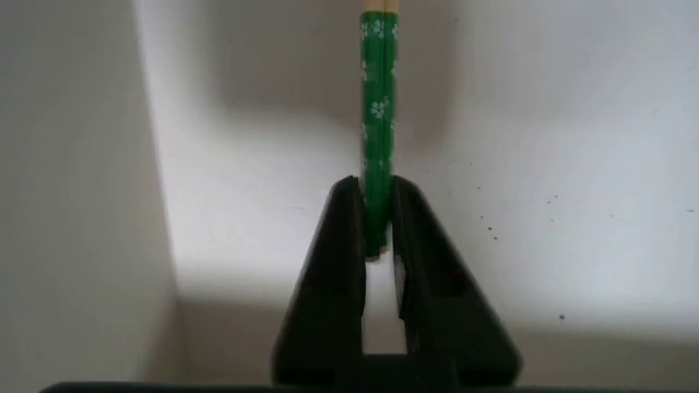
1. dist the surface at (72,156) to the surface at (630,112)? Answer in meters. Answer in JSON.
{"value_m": 0.218}
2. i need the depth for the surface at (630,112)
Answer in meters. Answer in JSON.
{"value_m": 0.147}
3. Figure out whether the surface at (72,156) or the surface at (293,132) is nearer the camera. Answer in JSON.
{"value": "surface at (72,156)"}
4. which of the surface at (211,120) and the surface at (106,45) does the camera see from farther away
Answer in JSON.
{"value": "surface at (211,120)"}
